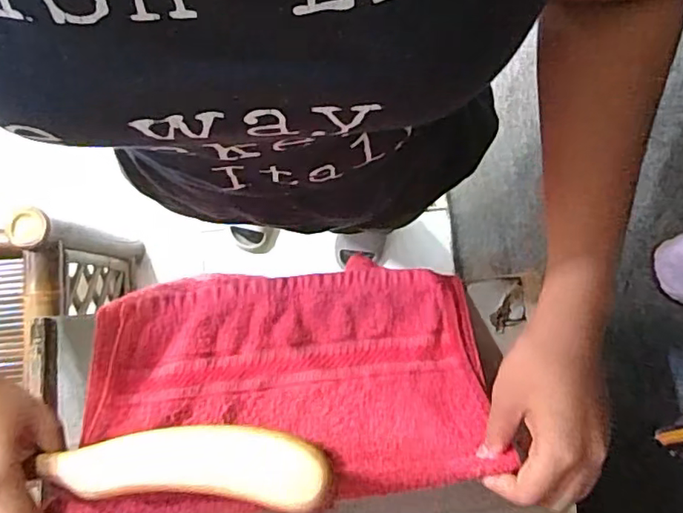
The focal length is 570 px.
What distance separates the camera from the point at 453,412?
42.2 centimetres

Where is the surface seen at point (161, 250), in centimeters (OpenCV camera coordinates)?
(-41.9, -1.9, 131.8)

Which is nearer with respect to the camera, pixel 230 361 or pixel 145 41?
pixel 145 41

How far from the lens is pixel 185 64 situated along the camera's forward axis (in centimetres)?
19.5

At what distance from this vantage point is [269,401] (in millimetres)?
431

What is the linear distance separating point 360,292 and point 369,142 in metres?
0.152

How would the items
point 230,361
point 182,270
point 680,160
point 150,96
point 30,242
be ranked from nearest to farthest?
1. point 150,96
2. point 230,361
3. point 680,160
4. point 30,242
5. point 182,270

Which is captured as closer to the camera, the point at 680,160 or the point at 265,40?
the point at 265,40

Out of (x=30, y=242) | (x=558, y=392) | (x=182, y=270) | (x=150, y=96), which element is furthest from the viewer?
(x=182, y=270)

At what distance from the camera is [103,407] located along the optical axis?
16.12 inches

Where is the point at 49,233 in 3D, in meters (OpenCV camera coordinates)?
(-0.458, -0.039, 0.884)

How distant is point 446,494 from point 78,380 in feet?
0.962

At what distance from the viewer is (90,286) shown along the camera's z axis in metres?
1.057

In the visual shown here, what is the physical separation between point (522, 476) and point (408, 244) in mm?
971

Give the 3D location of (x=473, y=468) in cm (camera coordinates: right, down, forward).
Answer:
(8.5, 13.4, 38.5)

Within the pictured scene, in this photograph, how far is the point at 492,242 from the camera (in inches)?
41.78

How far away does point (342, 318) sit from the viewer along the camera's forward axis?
17.56 inches

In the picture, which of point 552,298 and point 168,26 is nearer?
point 168,26

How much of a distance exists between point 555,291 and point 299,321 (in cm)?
18.8

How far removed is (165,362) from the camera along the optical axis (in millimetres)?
431

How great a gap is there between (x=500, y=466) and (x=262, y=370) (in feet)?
0.583

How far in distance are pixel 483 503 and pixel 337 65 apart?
369 mm

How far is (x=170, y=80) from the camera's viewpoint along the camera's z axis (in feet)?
0.661
